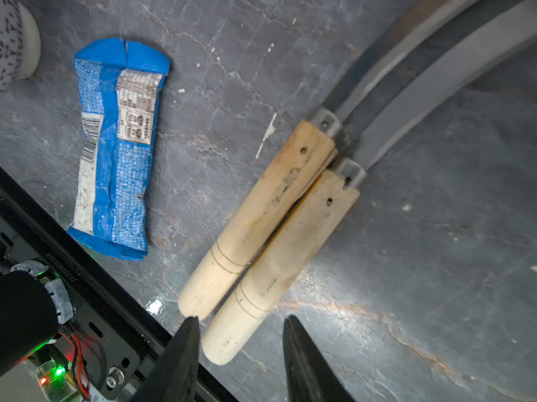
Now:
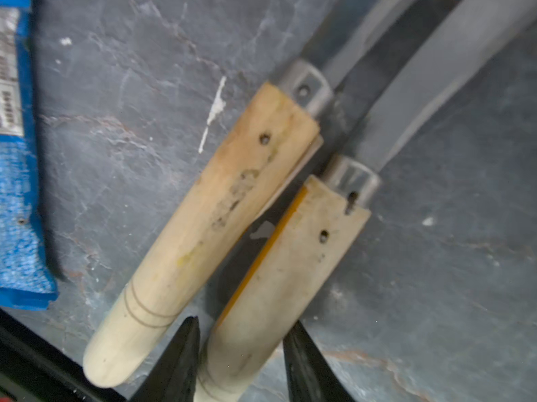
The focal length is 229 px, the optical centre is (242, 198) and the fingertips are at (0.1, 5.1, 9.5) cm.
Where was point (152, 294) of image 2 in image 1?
[232, 248]
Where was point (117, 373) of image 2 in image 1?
[203, 307]
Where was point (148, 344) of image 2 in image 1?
[226, 285]
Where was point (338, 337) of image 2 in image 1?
[346, 294]
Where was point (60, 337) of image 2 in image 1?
[139, 290]
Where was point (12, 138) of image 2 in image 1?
[144, 145]
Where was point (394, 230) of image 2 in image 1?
[384, 213]
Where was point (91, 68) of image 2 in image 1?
[194, 105]
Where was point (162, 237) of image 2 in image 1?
[241, 209]
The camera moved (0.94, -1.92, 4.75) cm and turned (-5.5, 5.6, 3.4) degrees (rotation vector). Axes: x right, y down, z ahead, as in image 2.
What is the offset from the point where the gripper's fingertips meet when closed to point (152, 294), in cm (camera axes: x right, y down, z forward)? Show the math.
Same point in image 1: (232, 248)
Lens distortion: small
Corrected for the turn = (232, 248) rotated by (5.5, -5.6, -3.4) degrees = (212, 227)
Parallax in y = 227 − 294 = -67 px
Pixels from centre = 227 − 198 = 29 px
Depth = (focal length × move down − pixels from centre × move ahead) ÷ parallax = (229 × (-1.92) − 29 × 4.75) ÷ (-67) = (-439.68 − 137.75) ÷ (-67) = -577.43 ÷ (-67) = 8.6 cm
Right of the camera ≈ -3.4 cm
Down from the camera ≈ 3.4 cm
Offset = (right, down, depth) − fingertips = (-3.4, 3.4, 8.6) − (0.1, 5.1, 9.5) = (-3.5, -1.7, -0.9) cm
If I closed now, would that point be between the fingertips? no
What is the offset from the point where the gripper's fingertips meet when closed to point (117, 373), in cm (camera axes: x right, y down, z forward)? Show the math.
Same point in image 1: (203, 307)
Lens distortion: small
Corrected for the turn = (203, 307) rotated by (5.5, -5.6, -3.4) degrees = (187, 286)
Parallax in y = 286 − 373 = -87 px
Pixels from centre = 286 − 198 = 88 px
Depth = (focal length × move down − pixels from centre × move ahead) ÷ parallax = (229 × (-1.92) − 88 × 4.75) ÷ (-87) = (-439.68 − 418) ÷ (-87) = -857.68 ÷ (-87) = 9.9 cm
Right of the camera ≈ -5.4 cm
Down from the camera ≈ 7.1 cm
Offset = (right, down, depth) − fingertips = (-5.4, 7.1, 9.9) − (0.1, 5.1, 9.5) = (-5.5, 2.0, 0.4) cm
If I closed now, would that point be between the fingertips? no
